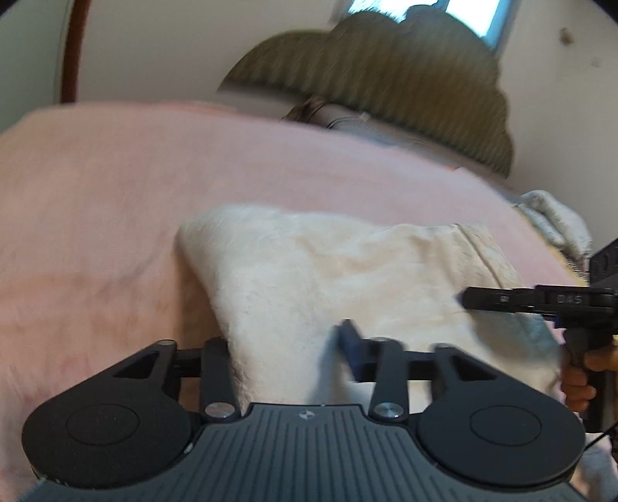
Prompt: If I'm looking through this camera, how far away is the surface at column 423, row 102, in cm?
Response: 128.1 centimeters

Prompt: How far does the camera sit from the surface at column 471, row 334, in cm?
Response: 18.2 centimeters

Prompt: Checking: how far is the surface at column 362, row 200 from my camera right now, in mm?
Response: 327 millimeters

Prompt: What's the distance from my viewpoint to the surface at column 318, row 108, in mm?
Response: 1047 millimeters

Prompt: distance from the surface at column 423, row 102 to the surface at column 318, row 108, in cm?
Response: 65.7 centimeters

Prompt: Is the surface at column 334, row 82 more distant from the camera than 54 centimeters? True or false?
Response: True

